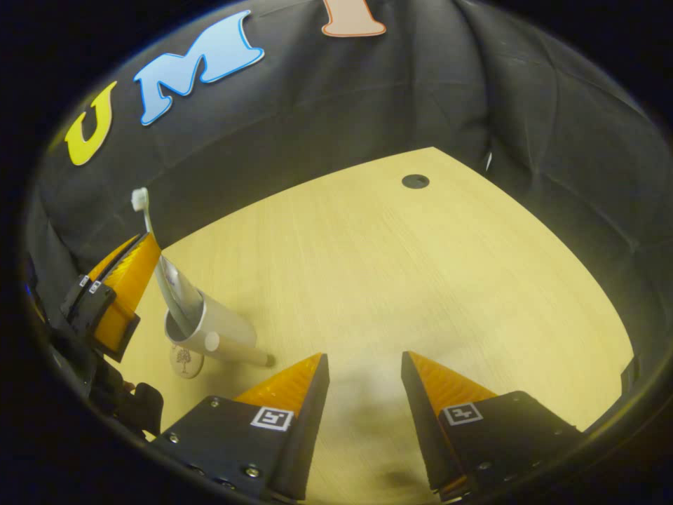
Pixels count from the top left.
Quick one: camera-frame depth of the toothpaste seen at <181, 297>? Depth: 18.6 centimetres.
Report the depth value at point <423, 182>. It's roughly 41.7 centimetres from the lens.
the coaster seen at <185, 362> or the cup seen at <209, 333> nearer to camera Going with the cup.
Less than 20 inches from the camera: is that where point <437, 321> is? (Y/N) Y
